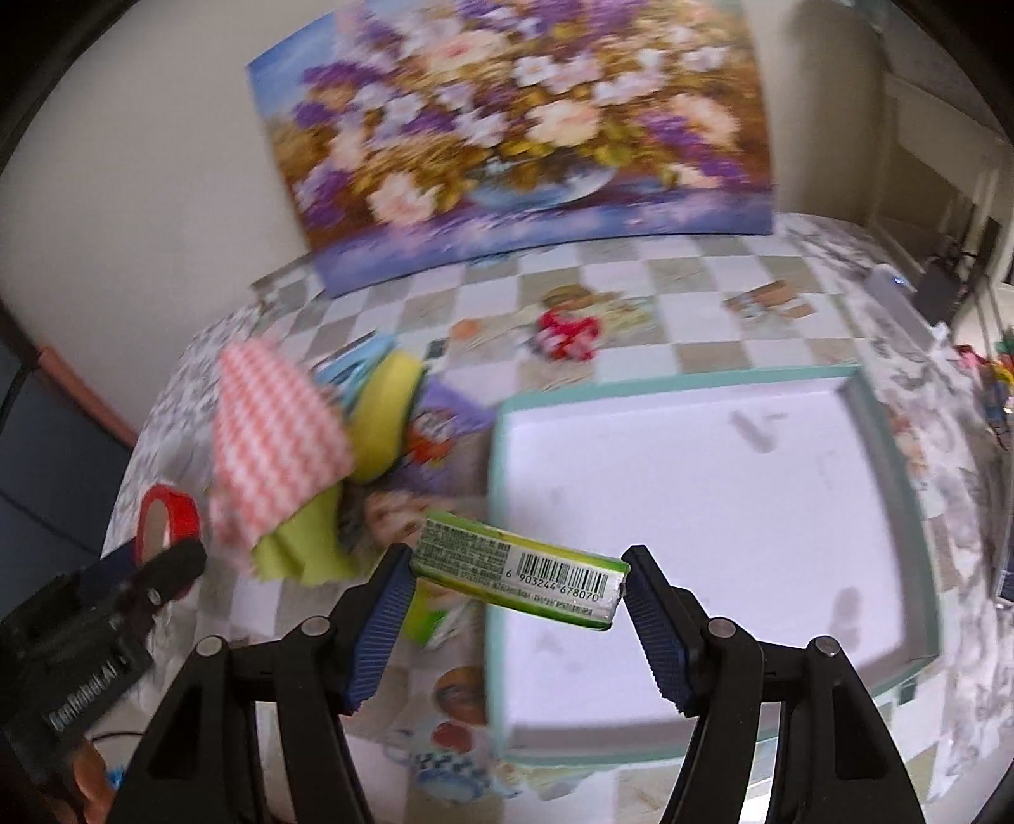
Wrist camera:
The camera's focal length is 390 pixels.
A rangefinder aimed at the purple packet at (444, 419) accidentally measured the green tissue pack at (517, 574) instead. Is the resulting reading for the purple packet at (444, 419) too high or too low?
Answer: Too low
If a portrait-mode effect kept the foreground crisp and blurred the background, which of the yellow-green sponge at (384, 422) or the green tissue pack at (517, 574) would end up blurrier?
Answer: The yellow-green sponge
